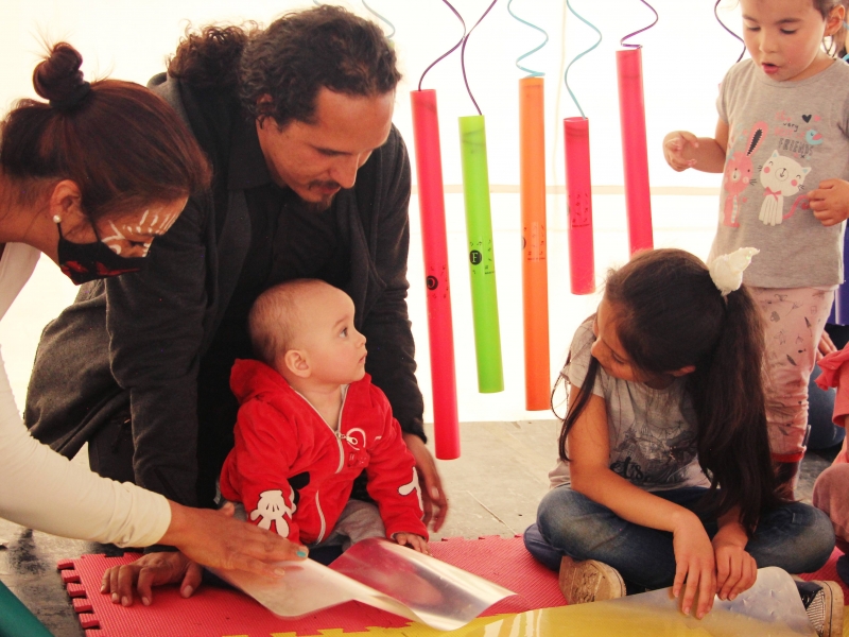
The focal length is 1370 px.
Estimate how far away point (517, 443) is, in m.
2.708
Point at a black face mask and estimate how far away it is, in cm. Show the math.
Position in the image: (93, 260)
Endpoints: (58, 256), (141, 268)
Apparent size = √((141 - 58)² + (268 - 256)²) = 84 px
Real size ≈ 10.5 cm
Depth = focal length × real size / apparent size = 1370 × 10.5 / 84 = 171.2 cm
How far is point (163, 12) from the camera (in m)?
2.571
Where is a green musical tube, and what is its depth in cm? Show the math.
Position in the image: (481, 253)
Endpoints: (470, 117), (489, 393)
Apparent size = √((489 - 470)² + (393 - 117)²) = 277 px
Real size ≈ 47.7 cm
Depth = focal length × real size / apparent size = 1370 × 47.7 / 277 = 235.9 cm
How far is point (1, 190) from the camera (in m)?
1.657
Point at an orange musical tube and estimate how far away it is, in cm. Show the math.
Position in the image: (535, 243)
Endpoints: (532, 78), (538, 409)
Apparent size = √((538 - 532)² + (409 - 78)²) = 331 px
Real size ≈ 57.6 cm
Depth = focal length × real size / apparent size = 1370 × 57.6 / 331 = 238.4 cm
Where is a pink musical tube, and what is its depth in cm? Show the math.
Position in the image: (435, 271)
Endpoints: (422, 92), (448, 459)
Apparent size = √((448 - 422)² + (459 - 92)²) = 368 px
Real size ≈ 63.3 cm
Depth = focal length × real size / apparent size = 1370 × 63.3 / 368 = 235.7 cm
